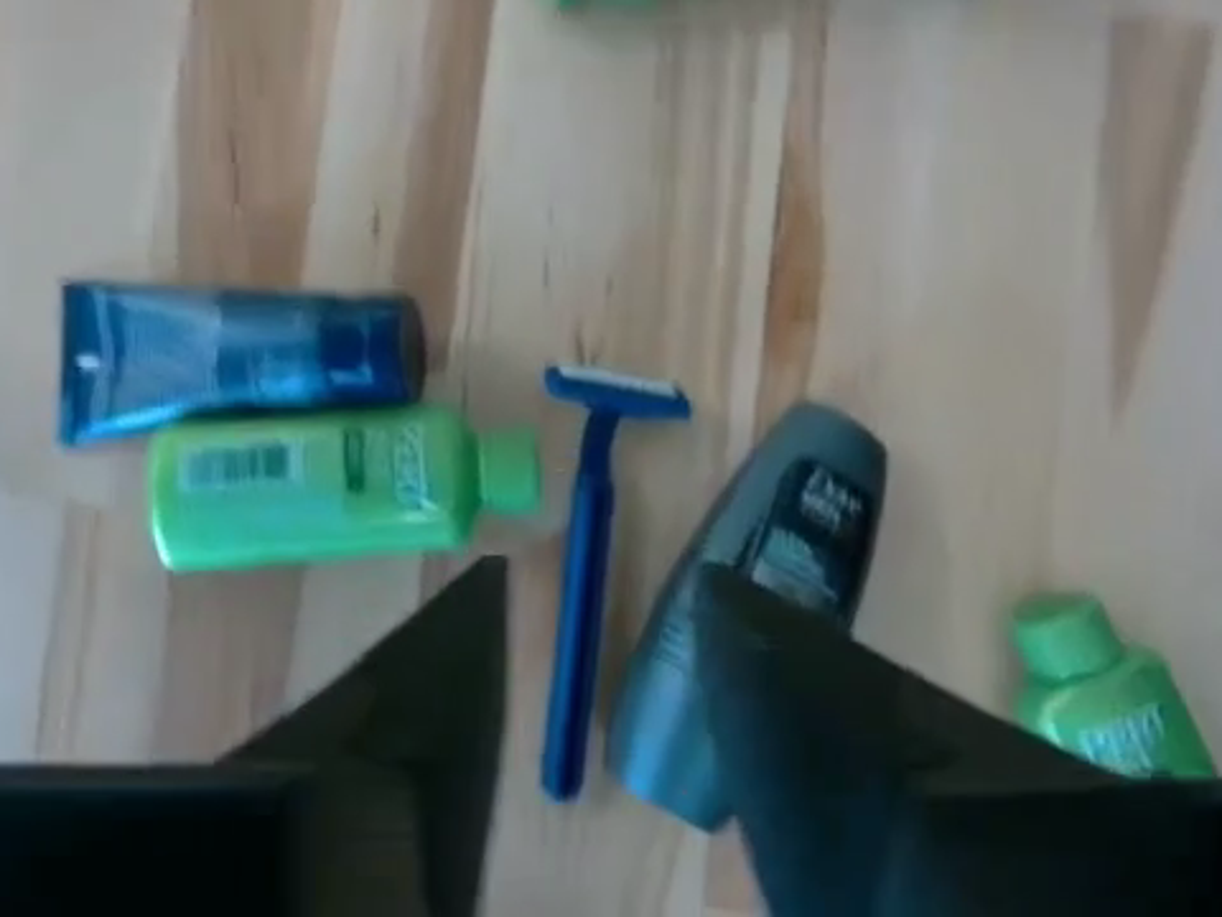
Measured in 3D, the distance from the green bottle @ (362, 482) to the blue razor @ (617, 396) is 7.3 cm.
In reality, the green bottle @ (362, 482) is 3.8 cm wide.
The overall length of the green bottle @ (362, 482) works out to 10.0 cm.
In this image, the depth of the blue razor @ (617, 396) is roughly 22.8 cm.
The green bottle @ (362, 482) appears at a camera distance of 21.2 cm.
